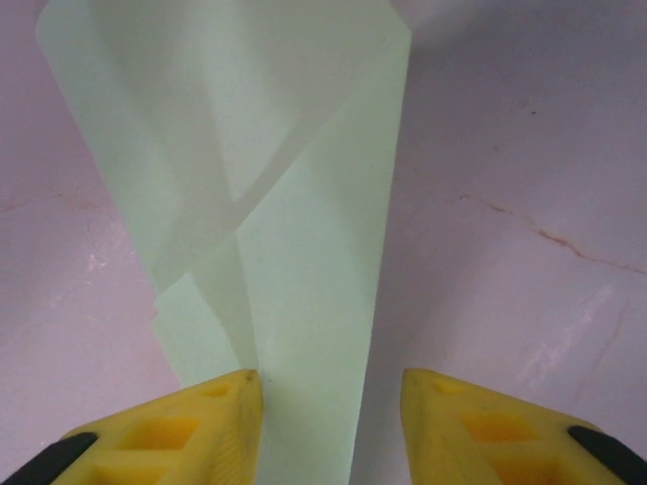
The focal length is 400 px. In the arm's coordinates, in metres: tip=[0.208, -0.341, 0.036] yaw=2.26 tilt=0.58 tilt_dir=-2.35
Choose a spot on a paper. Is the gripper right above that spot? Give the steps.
Paper: pixel (302, 283)
Where the gripper would land: (335, 373)
Error right in the picture ≈ -0.009 m
Error up in the picture ≈ 0.025 m
Picture right, in the arm's axes = (cos(yaw), sin(yaw)) = (cos(2.26), sin(2.26)) = (-0.636, 0.772)
Picture up, in the arm's axes = (-sin(yaw), cos(yaw)) = (-0.772, -0.636)
Move = error right × picture right + error up × picture up = -0.009 × (-0.636, 0.772) + 0.025 × (-0.772, -0.636) = (-0.014, -0.023) m
Target = tip + move = (0.208, -0.341) + (-0.014, -0.023) = (0.194, -0.364) m
Length of the move = √((-0.014)² + (-0.023)²) = 0.027 m
Lined up (within 0.02 m)? 0.027 ≥ 0.02, so no
